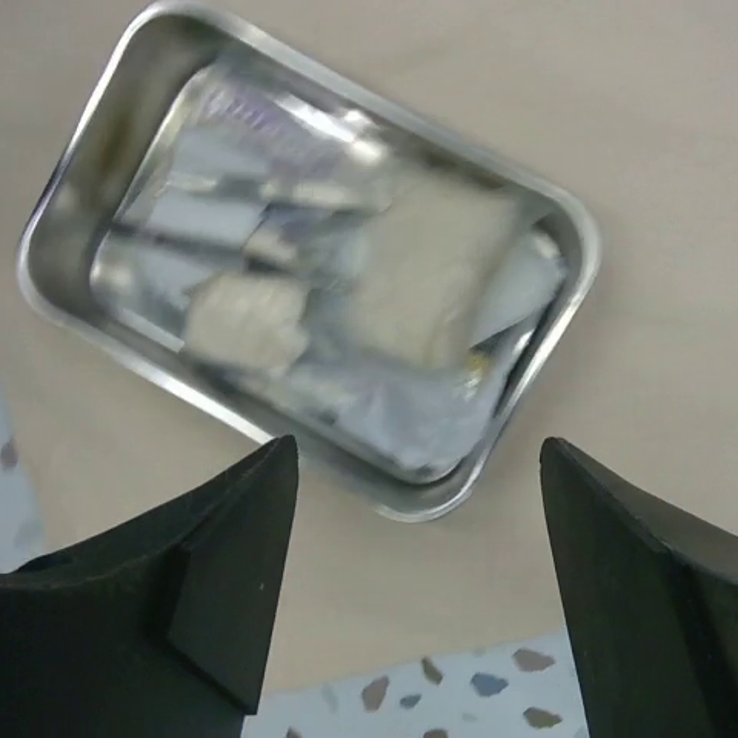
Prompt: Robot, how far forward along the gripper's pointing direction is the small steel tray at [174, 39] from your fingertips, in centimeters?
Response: 23.9

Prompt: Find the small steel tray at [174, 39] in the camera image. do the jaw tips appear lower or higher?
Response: lower

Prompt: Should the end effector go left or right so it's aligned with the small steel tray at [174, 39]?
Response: left

